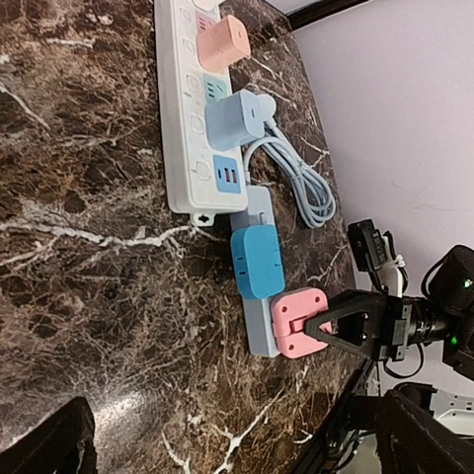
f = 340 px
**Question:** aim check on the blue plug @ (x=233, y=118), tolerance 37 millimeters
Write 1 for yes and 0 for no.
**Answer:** 0

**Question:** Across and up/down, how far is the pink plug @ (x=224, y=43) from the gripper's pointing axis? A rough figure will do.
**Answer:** 8 millimeters to the left / 137 millimeters up.

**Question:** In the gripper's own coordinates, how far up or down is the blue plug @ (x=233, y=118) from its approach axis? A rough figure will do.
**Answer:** 68 millimeters up.

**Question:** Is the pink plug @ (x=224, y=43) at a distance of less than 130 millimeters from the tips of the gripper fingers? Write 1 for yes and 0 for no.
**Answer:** 0

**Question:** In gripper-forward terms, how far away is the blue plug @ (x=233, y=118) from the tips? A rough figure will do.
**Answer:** ~226 millimeters.

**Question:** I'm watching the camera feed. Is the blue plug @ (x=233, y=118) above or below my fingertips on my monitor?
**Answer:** Above.

